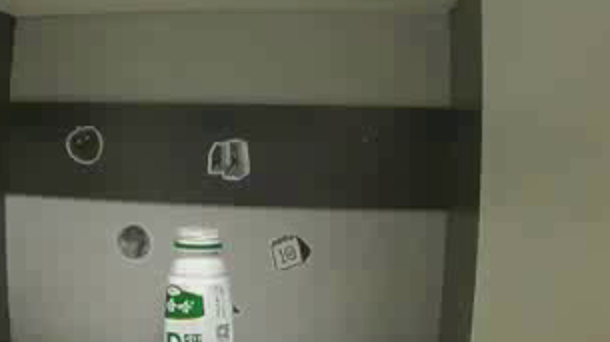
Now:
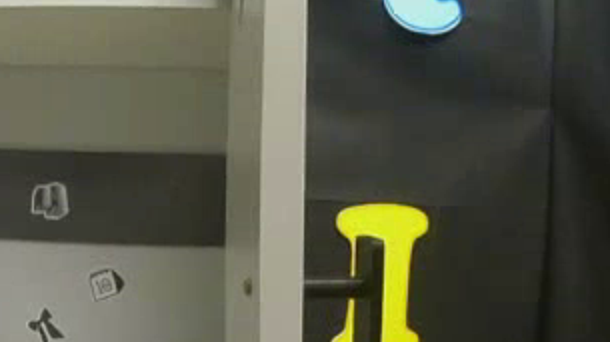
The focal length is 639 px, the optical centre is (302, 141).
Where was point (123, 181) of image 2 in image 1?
[311, 137]
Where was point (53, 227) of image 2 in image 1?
[231, 189]
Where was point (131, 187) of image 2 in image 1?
[320, 144]
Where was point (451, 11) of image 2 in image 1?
out of view
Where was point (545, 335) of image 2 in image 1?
out of view
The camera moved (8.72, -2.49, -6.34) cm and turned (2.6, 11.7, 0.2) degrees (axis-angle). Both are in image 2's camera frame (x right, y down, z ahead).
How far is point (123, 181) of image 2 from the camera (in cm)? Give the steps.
Match in image 1: (311, 137)
Lens distortion: too large to triangulate
Depth by eye: about 74.6 cm
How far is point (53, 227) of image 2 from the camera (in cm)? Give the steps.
Match in image 1: (231, 189)
Lens distortion: too large to triangulate
Depth by eye: about 72.6 cm
